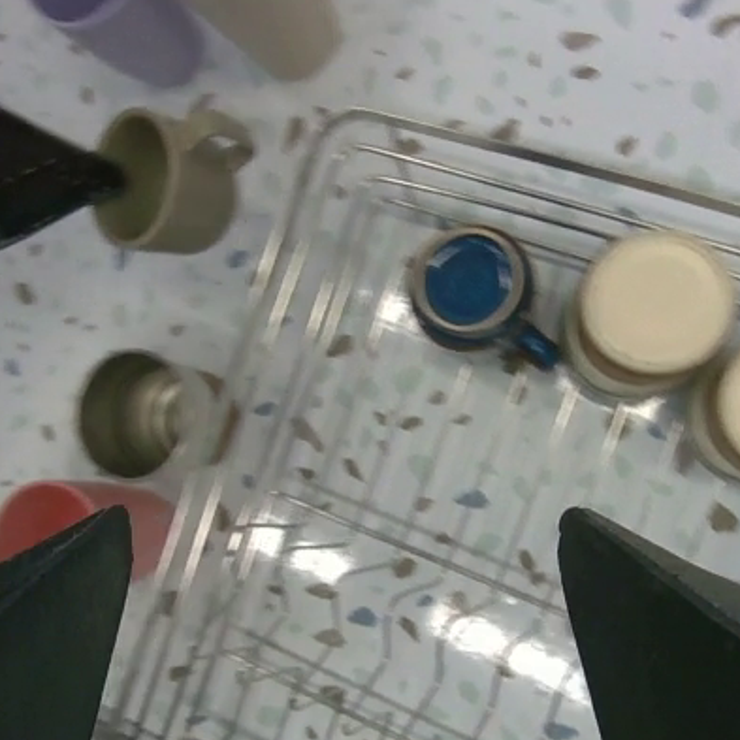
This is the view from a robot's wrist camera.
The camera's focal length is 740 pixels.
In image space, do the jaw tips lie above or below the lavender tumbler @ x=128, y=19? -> below
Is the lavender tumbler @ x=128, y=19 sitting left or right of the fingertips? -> left
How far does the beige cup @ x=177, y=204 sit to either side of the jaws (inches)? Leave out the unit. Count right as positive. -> -3.0
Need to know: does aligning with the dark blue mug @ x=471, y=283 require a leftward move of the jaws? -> no
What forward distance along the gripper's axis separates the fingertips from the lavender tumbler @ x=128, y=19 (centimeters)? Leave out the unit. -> 37.4
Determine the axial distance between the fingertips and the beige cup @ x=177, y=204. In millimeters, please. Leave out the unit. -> 208
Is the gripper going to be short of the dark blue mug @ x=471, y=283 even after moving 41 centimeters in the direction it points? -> no
